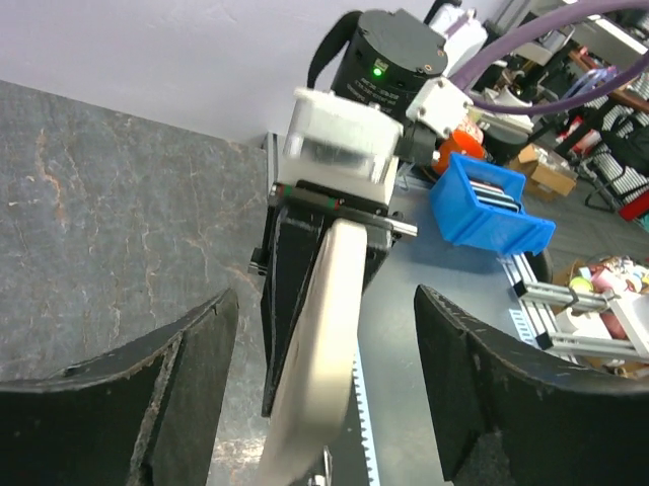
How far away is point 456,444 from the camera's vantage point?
0.324 ft

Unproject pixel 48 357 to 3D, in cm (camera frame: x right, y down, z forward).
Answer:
(-28.6, 11.5, 39.9)

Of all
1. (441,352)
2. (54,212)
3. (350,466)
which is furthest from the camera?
(54,212)

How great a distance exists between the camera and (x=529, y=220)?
756 millimetres

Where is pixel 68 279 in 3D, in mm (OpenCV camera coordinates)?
(-302, 41, 453)

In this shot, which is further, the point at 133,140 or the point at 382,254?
the point at 133,140

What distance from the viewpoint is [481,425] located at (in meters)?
0.083

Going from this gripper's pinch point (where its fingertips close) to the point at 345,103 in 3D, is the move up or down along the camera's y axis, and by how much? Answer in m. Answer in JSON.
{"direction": "up", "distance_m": 0.072}

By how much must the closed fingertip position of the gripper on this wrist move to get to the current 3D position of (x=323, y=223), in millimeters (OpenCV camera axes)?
(-2, -29, 49)

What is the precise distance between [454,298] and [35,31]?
2.592 ft

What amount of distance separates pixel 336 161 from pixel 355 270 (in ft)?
0.179

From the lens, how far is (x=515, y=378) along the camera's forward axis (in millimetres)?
68

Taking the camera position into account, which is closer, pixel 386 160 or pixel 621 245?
pixel 386 160

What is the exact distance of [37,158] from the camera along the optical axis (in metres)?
0.533

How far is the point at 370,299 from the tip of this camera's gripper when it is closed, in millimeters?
483

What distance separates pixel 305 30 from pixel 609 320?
0.863m

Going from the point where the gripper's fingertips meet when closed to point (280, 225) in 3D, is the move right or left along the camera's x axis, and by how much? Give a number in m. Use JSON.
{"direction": "left", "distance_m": 0.023}

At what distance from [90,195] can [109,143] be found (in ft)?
0.367

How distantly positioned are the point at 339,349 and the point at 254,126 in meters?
0.717

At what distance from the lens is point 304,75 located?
69.4cm

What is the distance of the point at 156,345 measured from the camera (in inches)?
3.52

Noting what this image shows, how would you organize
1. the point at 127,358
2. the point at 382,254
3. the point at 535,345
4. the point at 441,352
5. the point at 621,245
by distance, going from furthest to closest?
1. the point at 621,245
2. the point at 535,345
3. the point at 382,254
4. the point at 441,352
5. the point at 127,358

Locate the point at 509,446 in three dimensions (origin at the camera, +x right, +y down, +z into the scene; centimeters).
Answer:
(3.2, 3.6, 7.0)

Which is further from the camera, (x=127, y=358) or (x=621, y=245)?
(x=621, y=245)

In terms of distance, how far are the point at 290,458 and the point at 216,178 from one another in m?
0.587

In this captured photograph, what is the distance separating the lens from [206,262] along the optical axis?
21.39 inches

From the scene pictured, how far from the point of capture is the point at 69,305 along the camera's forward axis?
0.437 meters
